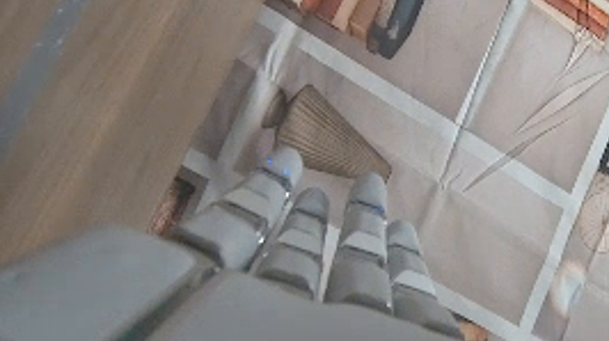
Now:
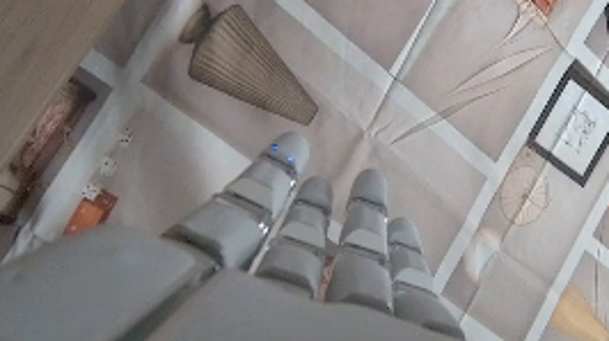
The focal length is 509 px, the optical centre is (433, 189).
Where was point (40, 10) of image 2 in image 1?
[151, 128]
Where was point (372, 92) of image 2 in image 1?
[440, 144]
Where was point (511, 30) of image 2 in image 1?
[569, 61]
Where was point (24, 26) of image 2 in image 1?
[140, 145]
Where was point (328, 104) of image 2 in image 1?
[401, 162]
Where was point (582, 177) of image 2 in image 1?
out of view
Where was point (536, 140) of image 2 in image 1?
out of view
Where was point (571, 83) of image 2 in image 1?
out of view
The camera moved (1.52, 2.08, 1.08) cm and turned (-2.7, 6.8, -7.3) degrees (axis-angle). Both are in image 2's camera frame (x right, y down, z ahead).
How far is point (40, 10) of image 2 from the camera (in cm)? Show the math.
Match in image 1: (151, 128)
Lens distortion: small, but non-square pixels can throw off triangulation
Estimated depth ≈ 31.7 cm
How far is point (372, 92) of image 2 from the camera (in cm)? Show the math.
Match in image 1: (440, 144)
Lens distortion: small, but non-square pixels can throw off triangulation
Estimated depth ≈ 53.3 cm
